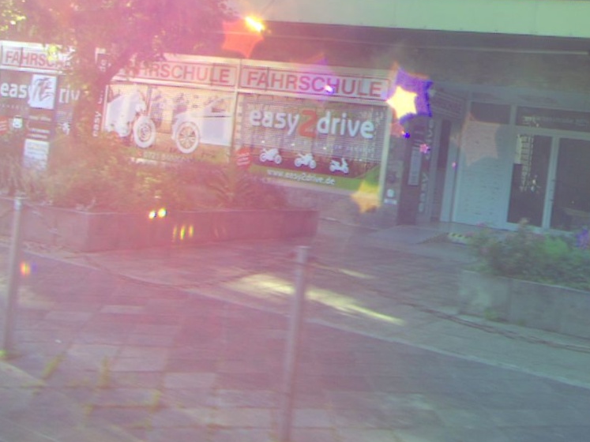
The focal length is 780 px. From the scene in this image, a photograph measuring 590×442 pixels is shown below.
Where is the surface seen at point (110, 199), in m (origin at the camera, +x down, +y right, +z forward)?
(-0.26, -2.07, 9.91)

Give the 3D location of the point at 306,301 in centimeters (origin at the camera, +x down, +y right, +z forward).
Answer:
(73, 13, 760)

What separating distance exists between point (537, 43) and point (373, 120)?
3.87m

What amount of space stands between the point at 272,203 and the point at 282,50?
5.42 m

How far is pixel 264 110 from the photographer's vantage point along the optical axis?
16.7m

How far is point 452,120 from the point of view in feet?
55.2

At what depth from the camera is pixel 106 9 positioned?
42.3 ft

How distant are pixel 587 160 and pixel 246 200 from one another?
7.53 metres

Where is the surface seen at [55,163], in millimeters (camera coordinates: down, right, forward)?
(-712, -2917, 10855)

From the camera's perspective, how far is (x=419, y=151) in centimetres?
1488

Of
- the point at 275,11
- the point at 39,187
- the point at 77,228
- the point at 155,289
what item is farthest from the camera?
the point at 275,11

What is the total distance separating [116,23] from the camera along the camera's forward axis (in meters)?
13.1

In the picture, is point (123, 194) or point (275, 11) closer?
point (123, 194)

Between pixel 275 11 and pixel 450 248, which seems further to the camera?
pixel 275 11

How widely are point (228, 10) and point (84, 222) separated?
22.6 ft

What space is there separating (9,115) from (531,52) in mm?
13727

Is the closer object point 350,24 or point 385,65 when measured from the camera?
point 350,24

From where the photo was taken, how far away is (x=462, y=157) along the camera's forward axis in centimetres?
1683

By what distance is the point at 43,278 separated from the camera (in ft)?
25.9

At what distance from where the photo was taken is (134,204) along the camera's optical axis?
393 inches

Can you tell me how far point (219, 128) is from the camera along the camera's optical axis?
17188 millimetres

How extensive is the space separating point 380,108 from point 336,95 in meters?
0.98

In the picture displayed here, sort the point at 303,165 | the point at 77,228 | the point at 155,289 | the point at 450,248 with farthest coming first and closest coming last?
1. the point at 303,165
2. the point at 450,248
3. the point at 77,228
4. the point at 155,289
